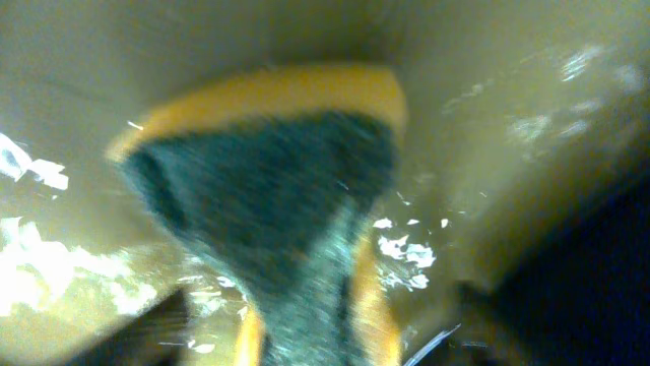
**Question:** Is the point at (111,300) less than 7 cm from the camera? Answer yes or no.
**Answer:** no

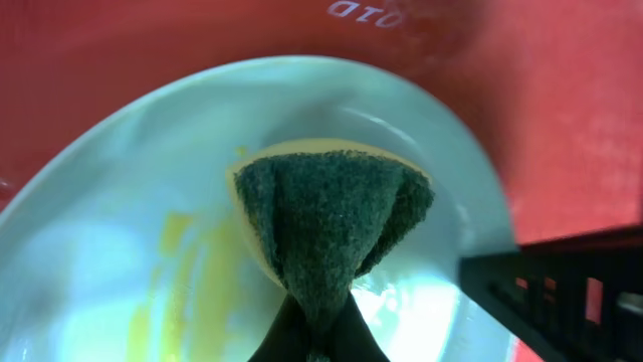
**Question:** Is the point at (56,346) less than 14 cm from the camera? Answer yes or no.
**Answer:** yes

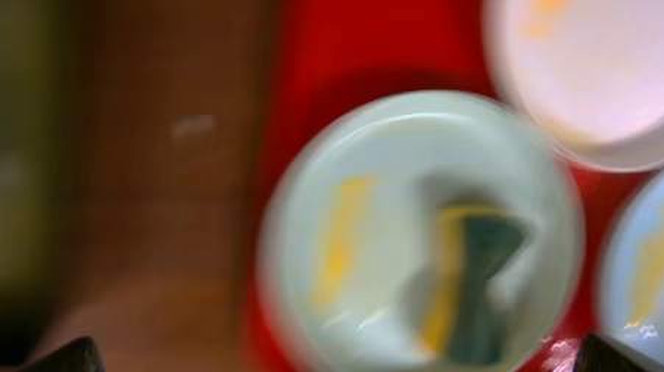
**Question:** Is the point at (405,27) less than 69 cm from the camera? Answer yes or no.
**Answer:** yes

